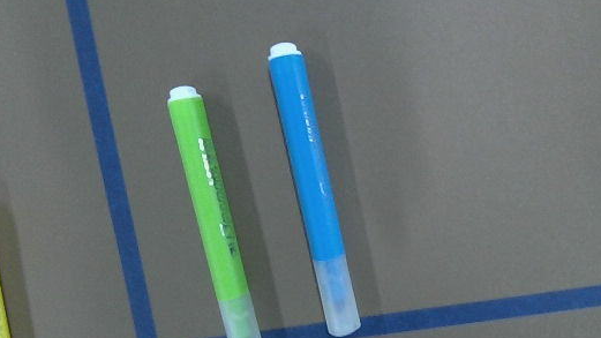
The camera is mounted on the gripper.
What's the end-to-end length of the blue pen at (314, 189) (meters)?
I make the blue pen at (314, 189) about 0.137 meters.
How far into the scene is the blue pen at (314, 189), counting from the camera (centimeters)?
Around 24.0 centimeters.
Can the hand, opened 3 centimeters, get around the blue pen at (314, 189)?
Yes
